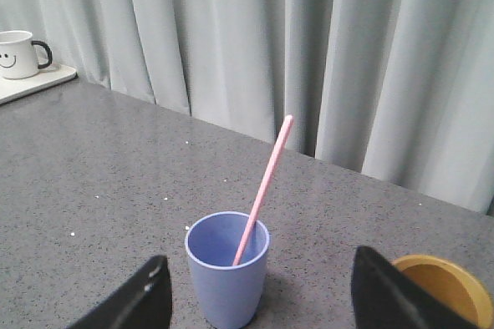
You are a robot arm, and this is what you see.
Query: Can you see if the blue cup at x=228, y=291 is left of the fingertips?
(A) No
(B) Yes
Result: (B)
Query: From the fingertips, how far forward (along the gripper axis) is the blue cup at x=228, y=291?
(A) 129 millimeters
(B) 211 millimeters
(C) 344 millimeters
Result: (B)
